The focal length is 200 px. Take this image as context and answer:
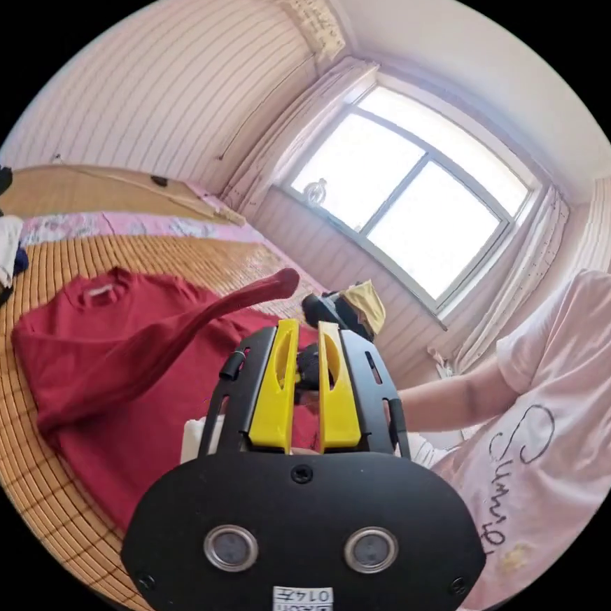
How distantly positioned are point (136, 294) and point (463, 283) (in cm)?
215.1

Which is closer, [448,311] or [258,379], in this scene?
[258,379]

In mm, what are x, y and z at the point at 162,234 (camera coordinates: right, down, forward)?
(-532, -275, 601)

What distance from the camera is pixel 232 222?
3.924 ft

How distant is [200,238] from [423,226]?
1.742 metres

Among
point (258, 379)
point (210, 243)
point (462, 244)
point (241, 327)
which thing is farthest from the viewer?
point (462, 244)

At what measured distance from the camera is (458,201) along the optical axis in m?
1.340

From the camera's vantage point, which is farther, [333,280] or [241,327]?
[333,280]

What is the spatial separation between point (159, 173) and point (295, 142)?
1.187 metres

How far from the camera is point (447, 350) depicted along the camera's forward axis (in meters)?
1.536

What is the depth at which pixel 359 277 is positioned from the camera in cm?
170.3

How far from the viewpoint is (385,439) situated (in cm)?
5.5

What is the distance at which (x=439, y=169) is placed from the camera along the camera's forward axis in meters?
1.326

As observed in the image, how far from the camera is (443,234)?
146.6 cm

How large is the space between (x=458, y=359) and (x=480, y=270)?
2.752ft

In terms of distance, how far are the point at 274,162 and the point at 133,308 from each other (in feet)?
5.916

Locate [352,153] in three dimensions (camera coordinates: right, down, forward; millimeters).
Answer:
(441, -1476, 1562)

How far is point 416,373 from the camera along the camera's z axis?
1593mm

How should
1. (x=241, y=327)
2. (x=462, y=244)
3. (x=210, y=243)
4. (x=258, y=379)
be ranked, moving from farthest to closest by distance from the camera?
(x=462, y=244) → (x=210, y=243) → (x=241, y=327) → (x=258, y=379)

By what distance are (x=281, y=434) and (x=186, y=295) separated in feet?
1.604

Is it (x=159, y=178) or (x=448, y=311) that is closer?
(x=159, y=178)

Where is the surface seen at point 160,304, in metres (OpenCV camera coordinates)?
(-0.328, -0.007, 0.377)

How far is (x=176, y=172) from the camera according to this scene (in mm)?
1201
